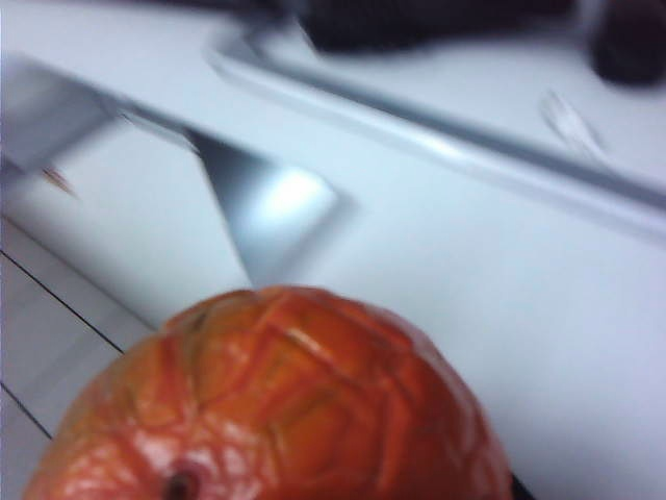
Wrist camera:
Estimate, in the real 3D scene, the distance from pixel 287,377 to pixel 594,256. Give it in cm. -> ~14.0 cm
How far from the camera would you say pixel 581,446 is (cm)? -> ~12.7 cm
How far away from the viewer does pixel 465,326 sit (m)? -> ~0.154 m
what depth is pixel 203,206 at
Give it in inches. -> ~7.8 in
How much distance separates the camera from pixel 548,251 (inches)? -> ~6.8 in
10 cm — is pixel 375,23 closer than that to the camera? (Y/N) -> N
